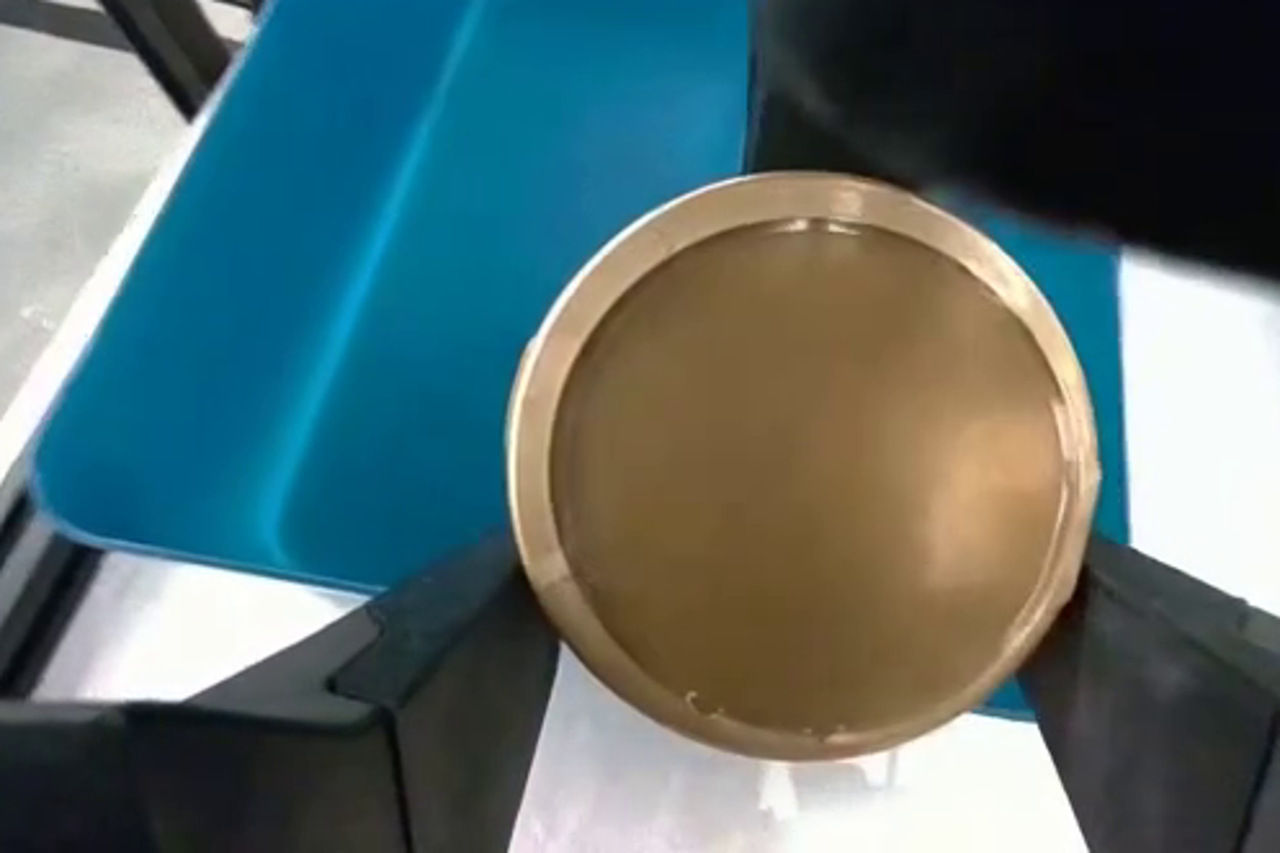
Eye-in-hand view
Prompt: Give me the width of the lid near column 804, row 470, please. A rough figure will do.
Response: ~6 cm.

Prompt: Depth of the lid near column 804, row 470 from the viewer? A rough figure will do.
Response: ~9 cm.

